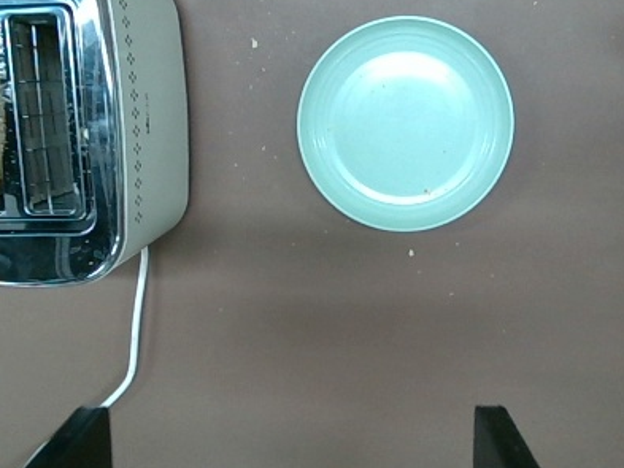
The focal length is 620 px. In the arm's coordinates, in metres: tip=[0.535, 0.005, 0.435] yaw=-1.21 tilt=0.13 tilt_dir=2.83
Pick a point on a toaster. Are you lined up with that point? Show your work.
Toaster: at (80, 29)
Going straight down, the gripper lands at: (358, 166)
Gap right in the picture: about -0.180 m
Gap up in the picture: about 0.123 m
Picture right, in the arm's axes = (cos(yaw), sin(yaw)) = (cos(-1.21), sin(-1.21)) = (0.353, -0.936)
Picture up, in the arm's axes = (-sin(yaw), cos(yaw)) = (0.936, 0.353)
Move = gap right * picture right + gap up * picture up = -0.180 * (0.353, -0.936) + 0.123 * (0.936, 0.353) = (0.052, 0.212) m
Goal = tip + move = (0.535, 0.005) + (0.052, 0.212) = (0.587, 0.217) m
Length of the move = sqrt(0.052^2 + 0.212^2) = 0.218 m
Lined up (within 0.02 m)? 0.218 >= 0.02, so no
